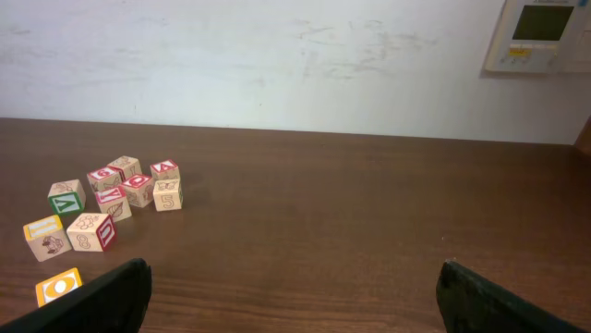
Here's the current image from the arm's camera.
[request] Forward distance along the gripper's pointing direction, fingertips to the pale beige block at (167, 188) in centimetres?
[reply] 26.9
[request] Quick check: fingertips to the tree-print block at (66, 197), along the approach axis, how far in centimetres?
[reply] 25.1
[request] Relative to my fingertips, how far to the side is the tree-print block at (66, 197) in centimetres?
[reply] 28.8 left
[request] How far do the fingertips need to slide left or right to match up with the pale beige block at (167, 188) in centimetres?
[reply] 16.5 left
